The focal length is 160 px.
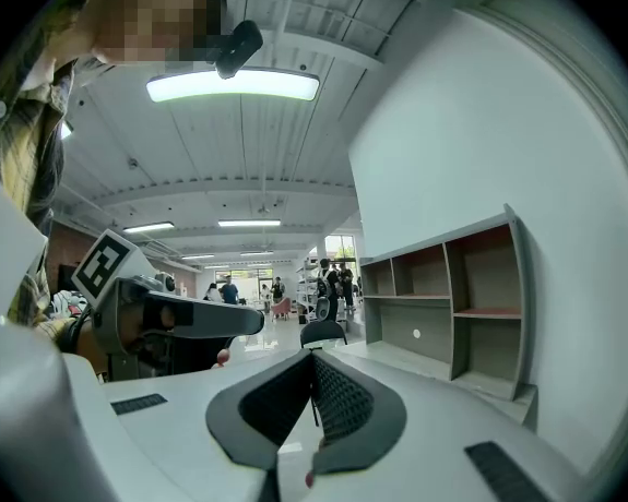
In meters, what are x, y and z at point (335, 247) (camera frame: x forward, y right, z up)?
(4.584, 0.611, 0.109)

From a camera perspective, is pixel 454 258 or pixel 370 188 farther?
pixel 370 188

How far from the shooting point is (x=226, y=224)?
298.1cm

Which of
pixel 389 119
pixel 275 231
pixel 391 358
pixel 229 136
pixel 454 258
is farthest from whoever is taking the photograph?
pixel 275 231

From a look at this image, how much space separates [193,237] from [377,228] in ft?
14.348

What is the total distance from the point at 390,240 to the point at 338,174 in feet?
6.654

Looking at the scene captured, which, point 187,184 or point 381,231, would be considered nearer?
point 381,231

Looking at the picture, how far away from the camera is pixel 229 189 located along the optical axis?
235.8 cm

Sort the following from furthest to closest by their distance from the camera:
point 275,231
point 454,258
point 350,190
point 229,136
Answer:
point 275,231 > point 350,190 > point 229,136 > point 454,258

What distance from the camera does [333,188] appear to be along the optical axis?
2933mm

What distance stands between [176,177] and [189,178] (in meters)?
0.212

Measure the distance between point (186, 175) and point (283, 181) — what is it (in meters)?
1.543

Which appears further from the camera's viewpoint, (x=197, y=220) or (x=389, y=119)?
(x=197, y=220)

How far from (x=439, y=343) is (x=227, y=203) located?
3.552 meters

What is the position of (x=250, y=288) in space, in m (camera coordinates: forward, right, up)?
(4.452, -1.819, -1.065)

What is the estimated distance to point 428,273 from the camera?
2.455 ft

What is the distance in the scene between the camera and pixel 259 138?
175.6 cm

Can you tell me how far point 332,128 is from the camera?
174.9 cm

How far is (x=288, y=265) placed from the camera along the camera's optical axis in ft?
16.137

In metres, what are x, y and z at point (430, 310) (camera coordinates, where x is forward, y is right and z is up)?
(0.711, 0.605, -0.297)

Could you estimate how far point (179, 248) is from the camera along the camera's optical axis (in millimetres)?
4204

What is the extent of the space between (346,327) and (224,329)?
4064mm

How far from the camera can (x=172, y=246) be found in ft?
13.287
